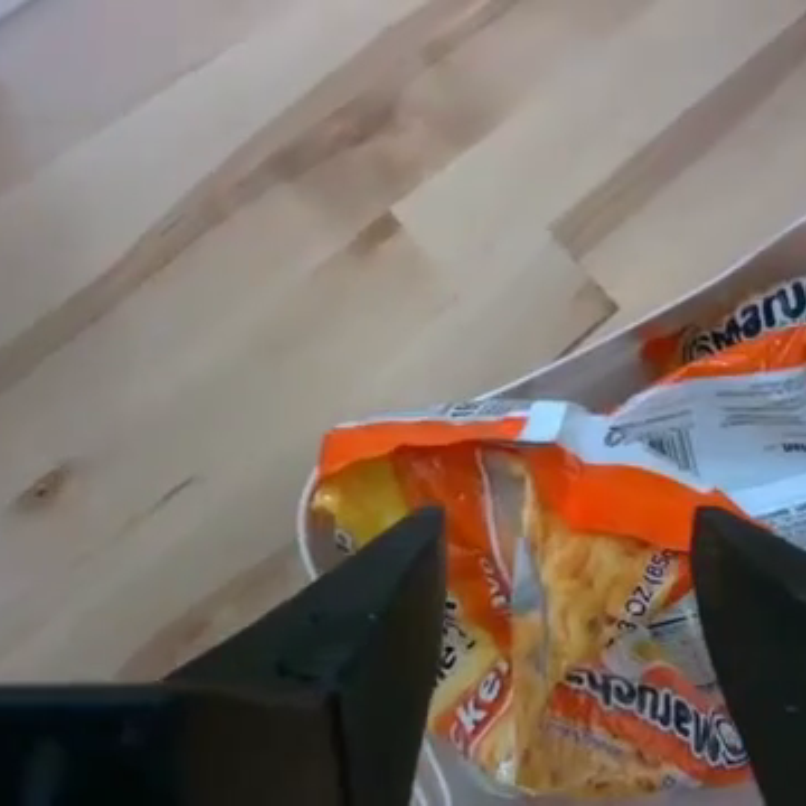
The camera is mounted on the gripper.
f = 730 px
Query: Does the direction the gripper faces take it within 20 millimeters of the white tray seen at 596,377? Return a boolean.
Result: false
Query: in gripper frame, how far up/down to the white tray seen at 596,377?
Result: 26 millimeters down
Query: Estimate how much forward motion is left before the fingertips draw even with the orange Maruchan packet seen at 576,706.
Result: around 28 millimeters
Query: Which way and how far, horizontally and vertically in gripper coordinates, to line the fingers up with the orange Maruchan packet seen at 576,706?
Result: 5 millimeters to the right, 57 millimeters down
